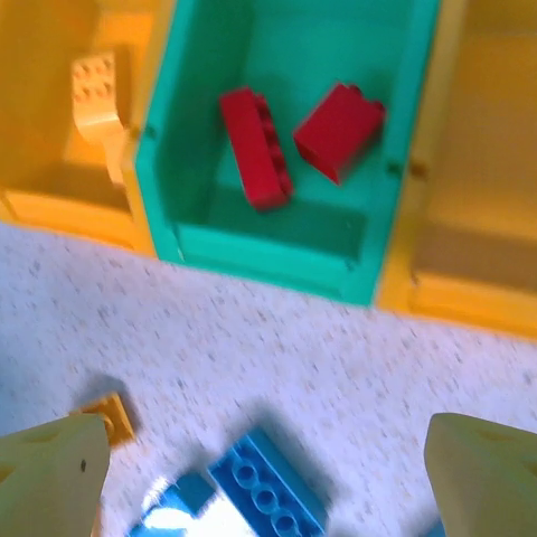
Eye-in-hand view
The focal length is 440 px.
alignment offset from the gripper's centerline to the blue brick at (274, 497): 1 centimeter to the right, then 14 centimeters down
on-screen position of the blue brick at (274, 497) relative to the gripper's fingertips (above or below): below
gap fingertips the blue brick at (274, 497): 16 centimeters
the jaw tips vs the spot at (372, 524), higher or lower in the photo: higher
